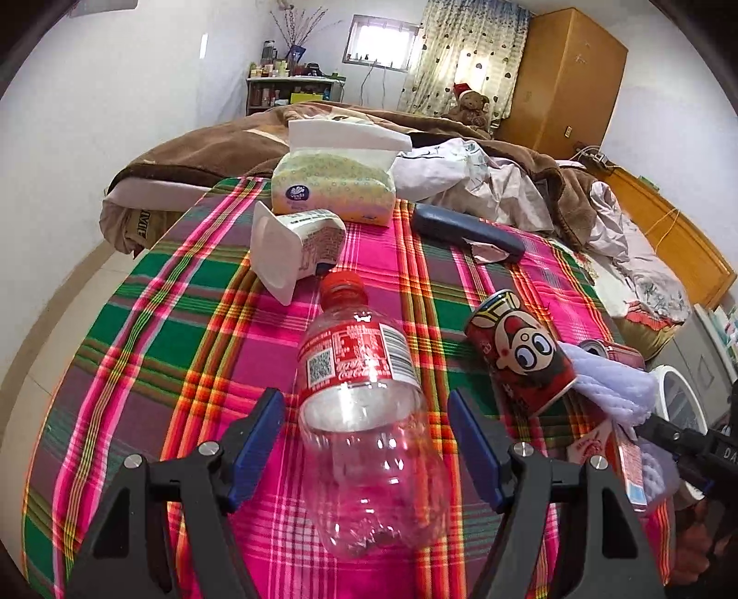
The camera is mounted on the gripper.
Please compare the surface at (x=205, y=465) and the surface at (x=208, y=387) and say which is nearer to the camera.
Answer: the surface at (x=205, y=465)
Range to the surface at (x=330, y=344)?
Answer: roughly 12.3 cm
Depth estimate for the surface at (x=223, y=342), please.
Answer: roughly 17.3 cm
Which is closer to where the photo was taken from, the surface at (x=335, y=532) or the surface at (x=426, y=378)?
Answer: the surface at (x=335, y=532)
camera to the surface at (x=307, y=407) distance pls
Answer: roughly 11.2 cm
